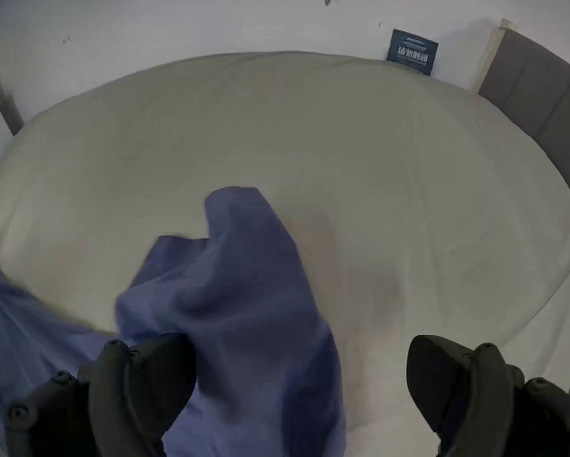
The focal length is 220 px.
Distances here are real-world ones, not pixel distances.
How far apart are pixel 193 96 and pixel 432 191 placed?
41.0 centimetres

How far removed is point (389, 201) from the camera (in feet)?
0.666

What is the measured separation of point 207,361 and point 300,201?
0.503ft

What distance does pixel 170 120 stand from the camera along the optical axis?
295 millimetres

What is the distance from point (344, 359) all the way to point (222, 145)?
0.251 m

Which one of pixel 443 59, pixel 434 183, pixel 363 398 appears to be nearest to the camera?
pixel 363 398

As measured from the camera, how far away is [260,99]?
319 mm

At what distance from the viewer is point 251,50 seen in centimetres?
55.4

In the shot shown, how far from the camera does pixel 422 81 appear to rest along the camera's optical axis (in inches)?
16.89

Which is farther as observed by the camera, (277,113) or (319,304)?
(277,113)

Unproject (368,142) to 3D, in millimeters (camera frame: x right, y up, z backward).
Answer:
(103, 109, -254)

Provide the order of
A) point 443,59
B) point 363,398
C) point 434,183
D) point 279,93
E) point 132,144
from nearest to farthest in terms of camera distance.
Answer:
point 363,398 → point 434,183 → point 132,144 → point 279,93 → point 443,59

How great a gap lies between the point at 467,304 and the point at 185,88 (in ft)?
1.816

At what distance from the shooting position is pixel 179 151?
0.250 meters

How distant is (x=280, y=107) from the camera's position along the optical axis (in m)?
0.302

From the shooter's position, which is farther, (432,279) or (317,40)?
(317,40)

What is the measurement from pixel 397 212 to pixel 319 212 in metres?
0.077

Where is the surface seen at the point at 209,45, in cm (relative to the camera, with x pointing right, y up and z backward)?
(-25.4, 58.0, -53.2)

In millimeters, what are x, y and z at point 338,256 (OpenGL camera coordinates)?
(42, -22, -174)

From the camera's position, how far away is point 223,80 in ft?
1.237

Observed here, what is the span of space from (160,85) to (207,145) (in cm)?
33.7

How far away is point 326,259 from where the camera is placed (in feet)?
0.567

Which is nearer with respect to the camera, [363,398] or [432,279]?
[363,398]
